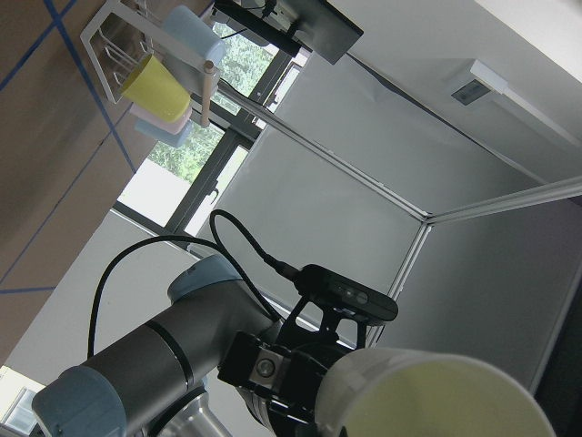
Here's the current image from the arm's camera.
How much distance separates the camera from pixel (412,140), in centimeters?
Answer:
292.7
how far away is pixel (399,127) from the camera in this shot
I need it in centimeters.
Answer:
291.8
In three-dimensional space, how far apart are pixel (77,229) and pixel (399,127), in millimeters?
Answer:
2344
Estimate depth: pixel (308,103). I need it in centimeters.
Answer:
280.0
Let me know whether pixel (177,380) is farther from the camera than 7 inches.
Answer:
yes
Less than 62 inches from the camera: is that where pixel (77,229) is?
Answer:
yes
